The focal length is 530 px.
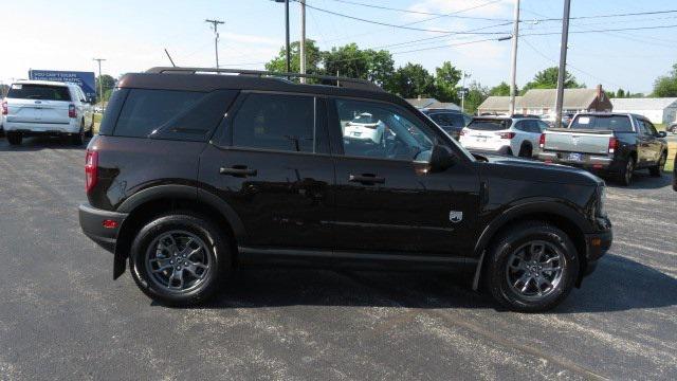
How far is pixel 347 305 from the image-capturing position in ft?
14.7

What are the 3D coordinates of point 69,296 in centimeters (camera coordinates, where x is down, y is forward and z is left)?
(91, 448, 229)

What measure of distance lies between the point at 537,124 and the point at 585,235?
12.2 m

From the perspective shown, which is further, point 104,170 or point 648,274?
point 648,274

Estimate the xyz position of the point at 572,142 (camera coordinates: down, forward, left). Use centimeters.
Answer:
(-111, 1217, -543)

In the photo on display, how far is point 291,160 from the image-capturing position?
4203mm

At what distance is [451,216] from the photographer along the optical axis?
427cm

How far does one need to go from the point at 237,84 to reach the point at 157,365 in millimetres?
2255

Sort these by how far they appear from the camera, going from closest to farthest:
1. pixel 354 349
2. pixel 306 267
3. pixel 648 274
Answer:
pixel 354 349
pixel 306 267
pixel 648 274

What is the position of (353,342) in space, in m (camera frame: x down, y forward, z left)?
(1.09, 3.79, -0.11)

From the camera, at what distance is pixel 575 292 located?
5.00 metres

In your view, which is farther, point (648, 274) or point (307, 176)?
point (648, 274)

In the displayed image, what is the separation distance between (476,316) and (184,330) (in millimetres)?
2322

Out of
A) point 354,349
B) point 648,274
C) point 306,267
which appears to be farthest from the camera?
point 648,274

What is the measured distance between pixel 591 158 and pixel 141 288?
10.7m

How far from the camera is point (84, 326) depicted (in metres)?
3.92

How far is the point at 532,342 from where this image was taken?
12.7 feet

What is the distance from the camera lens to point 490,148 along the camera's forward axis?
46.8 feet

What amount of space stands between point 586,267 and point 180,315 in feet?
11.3

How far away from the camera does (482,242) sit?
14.2 feet

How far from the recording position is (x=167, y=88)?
14.1 feet

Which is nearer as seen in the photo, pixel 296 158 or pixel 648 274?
pixel 296 158

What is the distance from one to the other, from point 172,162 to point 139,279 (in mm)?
1016
